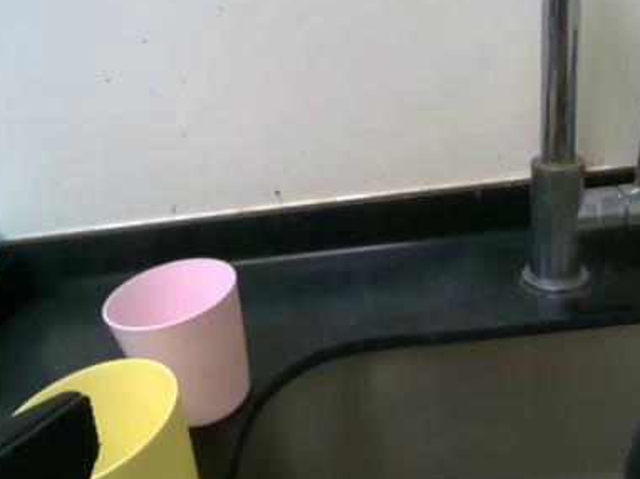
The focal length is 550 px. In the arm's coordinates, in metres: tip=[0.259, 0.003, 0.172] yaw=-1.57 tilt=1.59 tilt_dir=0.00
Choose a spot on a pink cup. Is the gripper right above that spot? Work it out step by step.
Pink cup: pixel (176, 335)
Where the gripper would land: below the picture
Gap right in the picture ≈ -0.120 m
Gap up in the picture ≈ 0.167 m
Picture right, in the arm's axes = (cos(yaw), sin(yaw)) = (cos(-1.57), sin(-1.57)) = (0.001, -1.000)
Picture up, in the arm's axes = (-sin(yaw), cos(yaw)) = (1.000, 0.001)
Move = gap right × picture right + gap up × picture up = -0.120 × (0.001, -1.000) + 0.167 × (1.000, 0.001) = (0.167, 0.120) m
Target = tip + move = (0.259, 0.003) + (0.167, 0.120) = (0.426, 0.123) m
Length of the move = √(0.167² + 0.120²) = 0.206 m
Lined up (within 0.02 m)? 0.206 ≥ 0.02, so no
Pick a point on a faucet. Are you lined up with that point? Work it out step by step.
Faucet: pixel (557, 123)
Where the gripper would land: below the picture
Gap right in the picture ≈ 0.121 m
Gap up in the picture ≈ 0.301 m
Picture right, in the arm's axes = (cos(yaw), sin(yaw)) = (cos(-1.57), sin(-1.57)) = (0.001, -1.000)
Picture up, in the arm's axes = (-sin(yaw), cos(yaw)) = (1.000, 0.001)
Move = gap right × picture right + gap up × picture up = 0.121 × (0.001, -1.000) + 0.301 × (1.000, 0.001) = (0.301, -0.121) m
Target = tip + move = (0.259, 0.003) + (0.301, -0.121) = (0.560, -0.118) m
Length of the move = √(0.301² + (-0.121)²) = 0.324 m
Lined up (within 0.02 m)? 0.324 ≥ 0.02, so no
